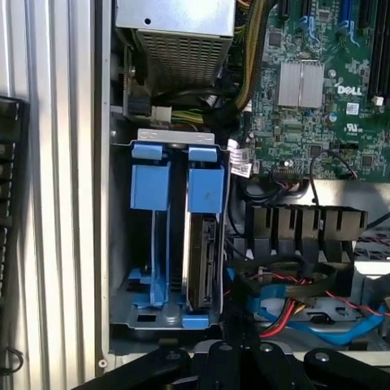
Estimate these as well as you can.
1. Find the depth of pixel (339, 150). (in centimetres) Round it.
32
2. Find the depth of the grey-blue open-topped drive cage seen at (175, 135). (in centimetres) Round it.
18
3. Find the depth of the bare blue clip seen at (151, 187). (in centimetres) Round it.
19
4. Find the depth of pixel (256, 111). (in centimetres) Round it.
32
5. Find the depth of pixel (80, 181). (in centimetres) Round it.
35
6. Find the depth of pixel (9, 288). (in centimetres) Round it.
34
